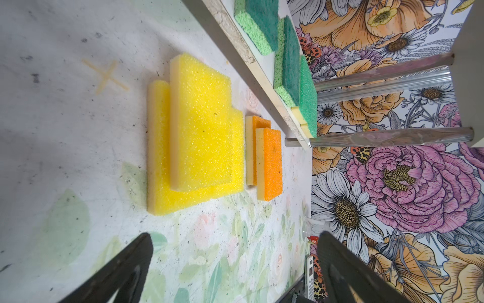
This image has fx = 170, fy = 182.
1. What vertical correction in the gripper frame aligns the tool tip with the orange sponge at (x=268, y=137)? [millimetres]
30 down
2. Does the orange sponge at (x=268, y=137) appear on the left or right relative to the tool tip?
right
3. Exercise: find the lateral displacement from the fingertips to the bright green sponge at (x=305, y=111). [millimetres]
141 to the right
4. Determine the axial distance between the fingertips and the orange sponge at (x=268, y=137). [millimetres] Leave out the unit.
204
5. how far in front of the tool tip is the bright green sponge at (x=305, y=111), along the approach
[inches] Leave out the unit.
10.4
